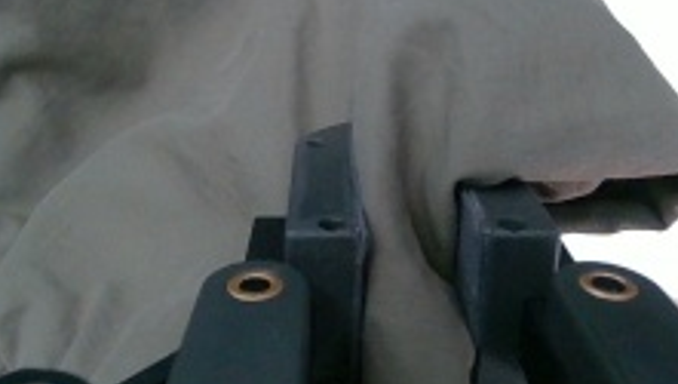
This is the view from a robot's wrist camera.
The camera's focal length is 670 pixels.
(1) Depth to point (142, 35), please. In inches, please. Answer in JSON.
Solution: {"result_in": 6.4}
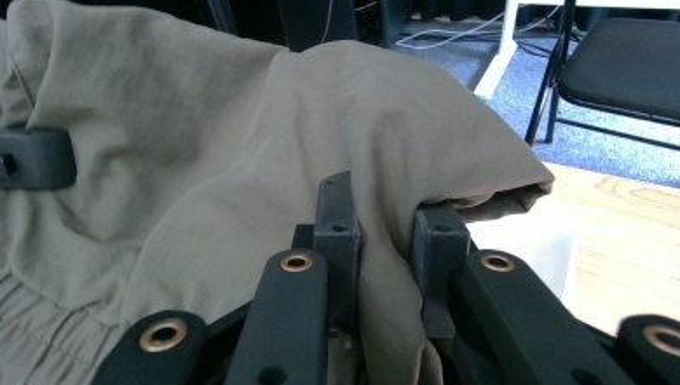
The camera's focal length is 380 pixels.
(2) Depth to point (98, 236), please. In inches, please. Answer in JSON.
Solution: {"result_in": 5.4}
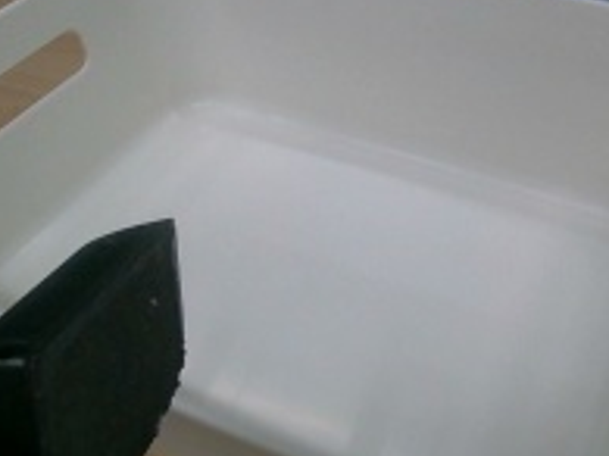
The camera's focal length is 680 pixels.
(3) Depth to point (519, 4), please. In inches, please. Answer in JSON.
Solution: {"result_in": 10.2}
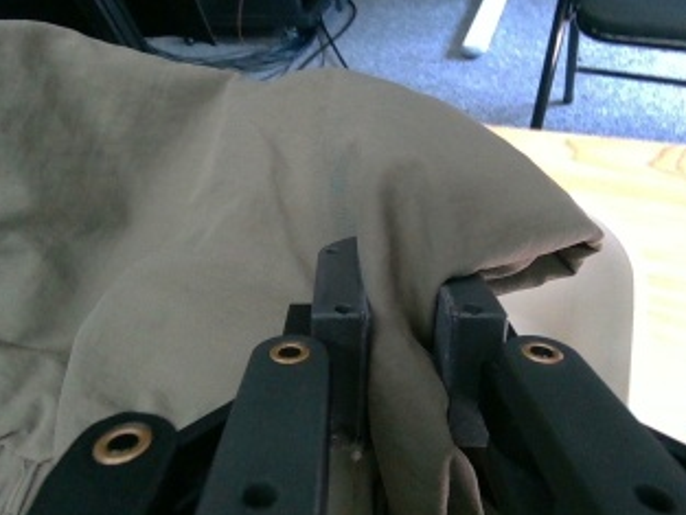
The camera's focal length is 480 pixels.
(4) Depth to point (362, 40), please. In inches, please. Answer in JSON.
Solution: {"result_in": 62.1}
